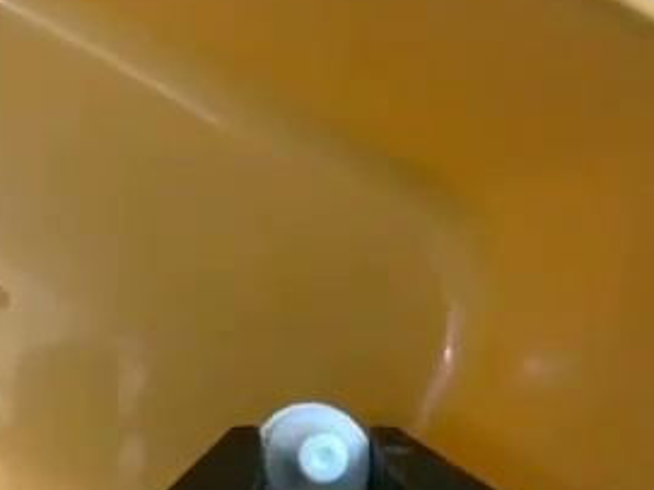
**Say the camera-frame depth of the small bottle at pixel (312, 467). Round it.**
10 cm

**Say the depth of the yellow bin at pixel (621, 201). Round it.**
12 cm

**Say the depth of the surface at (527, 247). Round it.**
14 cm

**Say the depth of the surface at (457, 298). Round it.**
15 cm

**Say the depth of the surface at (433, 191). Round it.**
15 cm

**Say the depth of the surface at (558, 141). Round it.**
12 cm

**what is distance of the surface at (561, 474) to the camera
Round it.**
12 cm

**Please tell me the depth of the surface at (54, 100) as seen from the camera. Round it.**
15 cm

